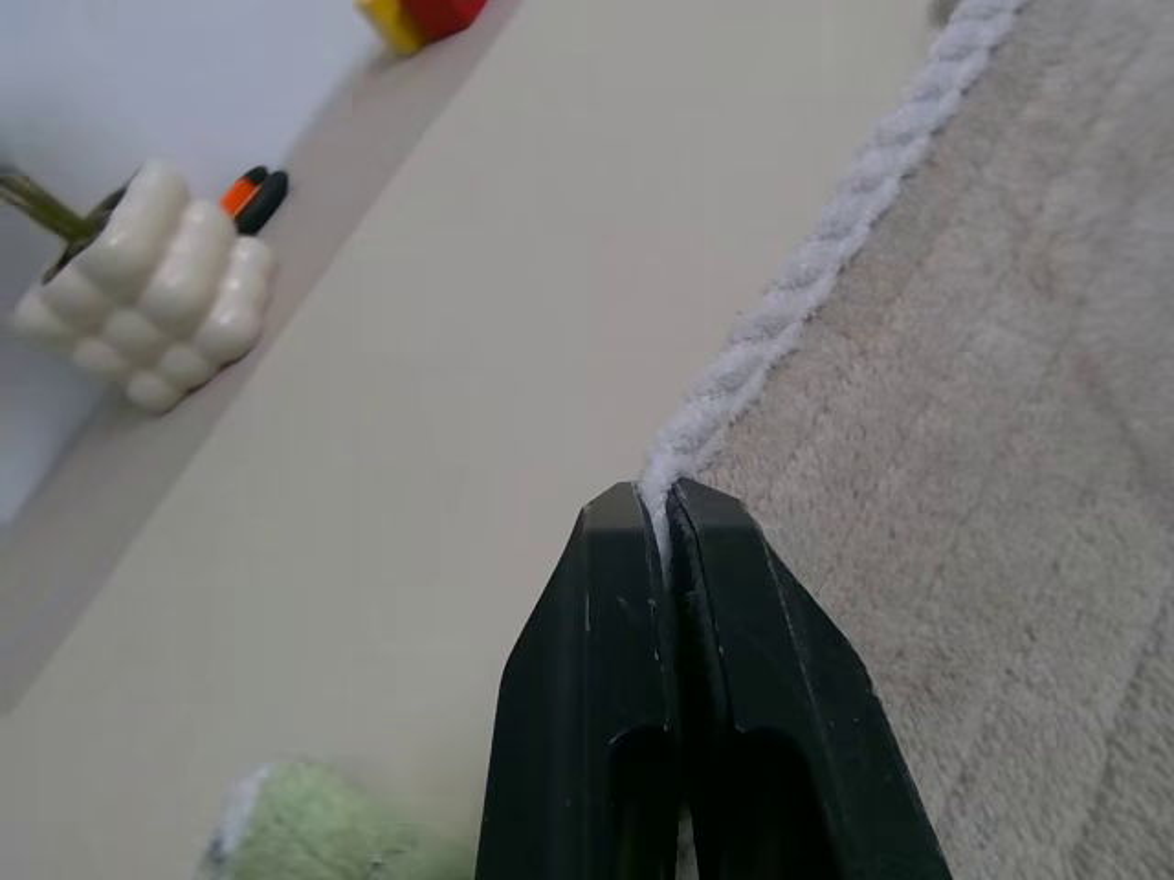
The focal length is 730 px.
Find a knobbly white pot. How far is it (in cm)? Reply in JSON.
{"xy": [156, 283], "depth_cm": 33.3}
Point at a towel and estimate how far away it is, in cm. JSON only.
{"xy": [973, 532], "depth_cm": 9.8}
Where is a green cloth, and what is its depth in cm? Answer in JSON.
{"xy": [314, 831], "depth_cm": 12.1}
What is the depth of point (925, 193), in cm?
13.3
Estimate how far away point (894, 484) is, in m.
0.106
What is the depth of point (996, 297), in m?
0.117
